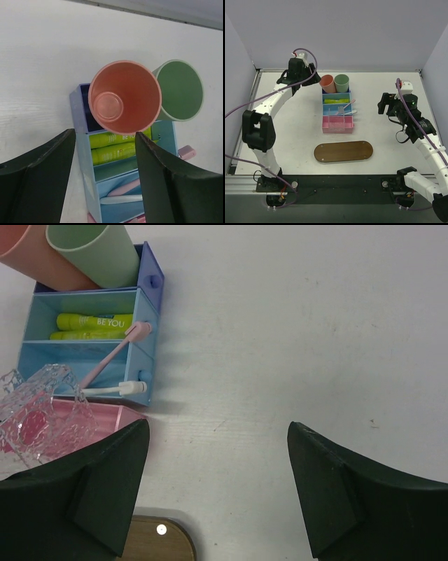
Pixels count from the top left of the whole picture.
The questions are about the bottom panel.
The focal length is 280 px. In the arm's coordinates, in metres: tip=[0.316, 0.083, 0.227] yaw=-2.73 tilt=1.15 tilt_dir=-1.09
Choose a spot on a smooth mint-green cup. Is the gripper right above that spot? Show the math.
Smooth mint-green cup: at (91, 252)
Where the gripper would land: (246, 452)
Gap right in the picture ≈ -0.164 m
Gap up in the picture ≈ 0.217 m
Picture right, in the arm's axes = (cos(yaw), sin(yaw)) = (cos(-2.73), sin(-2.73)) = (-0.916, -0.400)
Picture up, in the arm's axes = (-sin(yaw), cos(yaw)) = (0.400, -0.916)
Move = gap right * picture right + gap up * picture up = -0.164 * (-0.916, -0.400) + 0.217 * (0.400, -0.916) = (0.237, -0.133) m
New position = tip + move = (0.316, 0.083) + (0.237, -0.133) = (0.553, -0.050) m
Distance to move = sqrt(0.237^2 + (-0.133)^2) = 0.272 m
Lined up (within 0.02 m)? 0.272 >= 0.02, so no
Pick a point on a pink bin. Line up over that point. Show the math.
Pink bin: at (111, 414)
Where the gripper would land: (246, 452)
Gap right in the picture ≈ -0.170 m
Gap up in the picture ≈ 0.046 m
Picture right, in the arm's axes = (cos(yaw), sin(yaw)) = (cos(-2.73), sin(-2.73)) = (-0.916, -0.400)
Picture up, in the arm's axes = (-sin(yaw), cos(yaw)) = (0.400, -0.916)
Move = gap right * picture right + gap up * picture up = -0.170 * (-0.916, -0.400) + 0.046 * (0.400, -0.916) = (0.174, 0.026) m
New position = tip + move = (0.316, 0.083) + (0.174, 0.026) = (0.490, 0.109) m
Distance to move = sqrt(0.174^2 + 0.026^2) = 0.176 m
Already lined up (within 0.02 m)? 0.176 >= 0.02, so no
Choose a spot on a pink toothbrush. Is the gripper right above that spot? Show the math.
Pink toothbrush: at (138, 331)
Where the gripper would land: (246, 452)
Gap right in the picture ≈ -0.118 m
Gap up in the picture ≈ 0.135 m
Picture right, in the arm's axes = (cos(yaw), sin(yaw)) = (cos(-2.73), sin(-2.73)) = (-0.916, -0.400)
Picture up, in the arm's axes = (-sin(yaw), cos(yaw)) = (0.400, -0.916)
Move = gap right * picture right + gap up * picture up = -0.118 * (-0.916, -0.400) + 0.135 * (0.400, -0.916) = (0.162, -0.076) m
New position = tip + move = (0.316, 0.083) + (0.162, -0.076) = (0.478, 0.007) m
Distance to move = sqrt(0.162^2 + (-0.076)^2) = 0.179 m
Lined up (within 0.02 m)? 0.179 >= 0.02, so no
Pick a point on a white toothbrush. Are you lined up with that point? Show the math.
White toothbrush: at (111, 389)
Where the gripper would land: (246, 452)
Gap right in the picture ≈ -0.157 m
Gap up in the picture ≈ 0.071 m
Picture right, in the arm's axes = (cos(yaw), sin(yaw)) = (cos(-2.73), sin(-2.73)) = (-0.916, -0.400)
Picture up, in the arm's axes = (-sin(yaw), cos(yaw)) = (0.400, -0.916)
Move = gap right * picture right + gap up * picture up = -0.157 * (-0.916, -0.400) + 0.071 * (0.400, -0.916) = (0.172, -0.002) m
New position = tip + move = (0.316, 0.083) + (0.172, -0.002) = (0.488, 0.081) m
Distance to move = sqrt(0.172^2 + (-0.002)^2) = 0.172 m
Lined up (within 0.02 m)? 0.172 >= 0.02, so no
